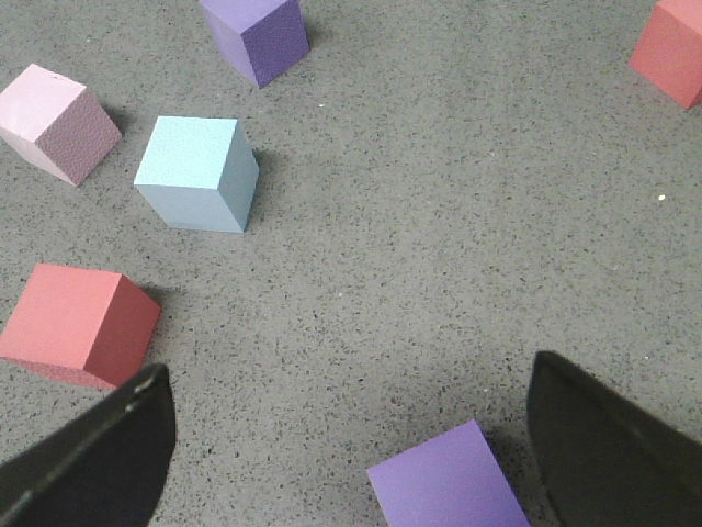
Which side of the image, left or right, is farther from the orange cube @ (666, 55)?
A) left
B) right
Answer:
A)
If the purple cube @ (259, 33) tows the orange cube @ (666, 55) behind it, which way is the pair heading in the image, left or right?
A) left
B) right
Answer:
A)
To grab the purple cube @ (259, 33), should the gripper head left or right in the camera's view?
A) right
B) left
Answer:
B)
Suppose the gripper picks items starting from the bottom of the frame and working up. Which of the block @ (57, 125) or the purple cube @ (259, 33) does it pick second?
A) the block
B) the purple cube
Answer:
B)
